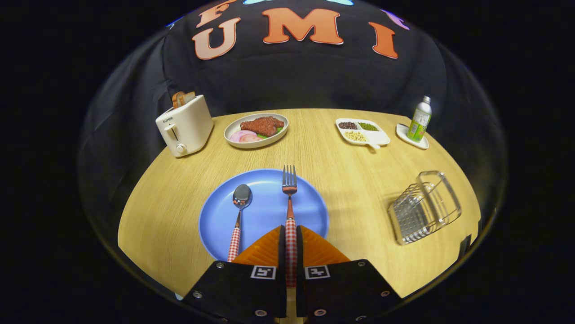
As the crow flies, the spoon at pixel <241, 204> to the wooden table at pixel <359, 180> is 9.0 inches.
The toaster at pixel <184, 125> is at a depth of 12.1 inches.
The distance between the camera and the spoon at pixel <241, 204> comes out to 9.0 inches.
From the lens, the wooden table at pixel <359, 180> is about 10.7 inches away.
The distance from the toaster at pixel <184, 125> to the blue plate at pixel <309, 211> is 15.4 inches.
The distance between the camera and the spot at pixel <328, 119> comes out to 19.9 inches.
